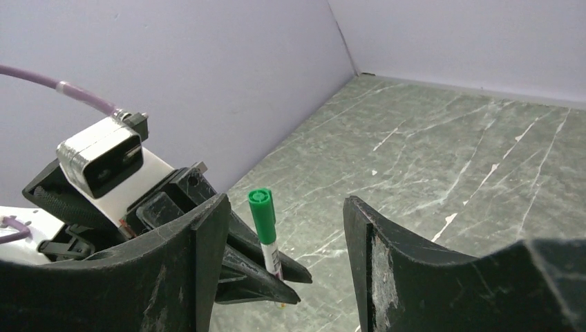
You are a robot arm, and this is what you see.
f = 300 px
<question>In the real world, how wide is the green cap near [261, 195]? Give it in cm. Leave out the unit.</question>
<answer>1.2</answer>
